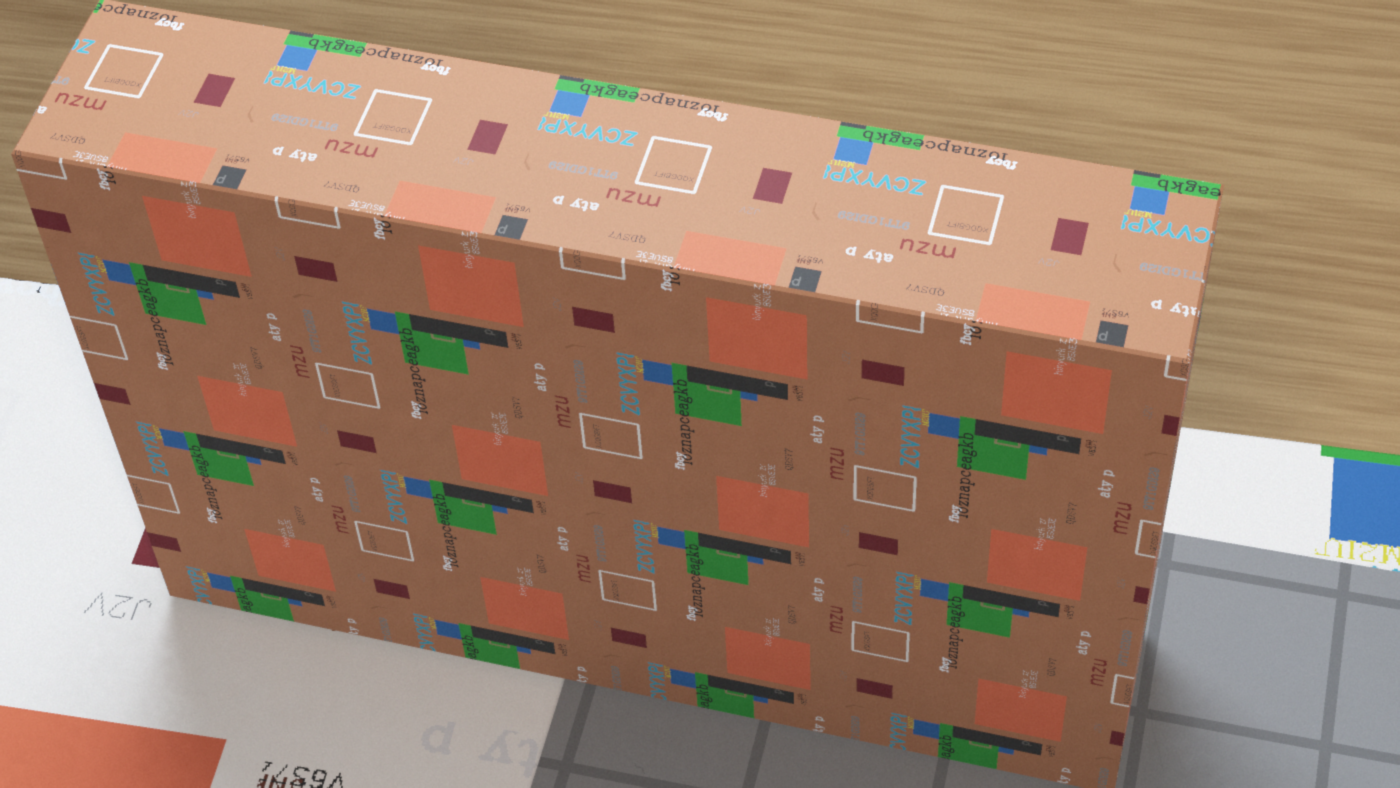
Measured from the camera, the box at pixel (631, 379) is 64.7 cm away.
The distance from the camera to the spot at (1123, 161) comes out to 181.3 cm.
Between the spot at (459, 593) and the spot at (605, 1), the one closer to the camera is the spot at (459, 593).
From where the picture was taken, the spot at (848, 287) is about 60.4 cm away.
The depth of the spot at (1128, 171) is 62.2 cm.
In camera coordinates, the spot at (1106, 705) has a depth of 70.7 cm.
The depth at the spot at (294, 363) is 68.0 cm.
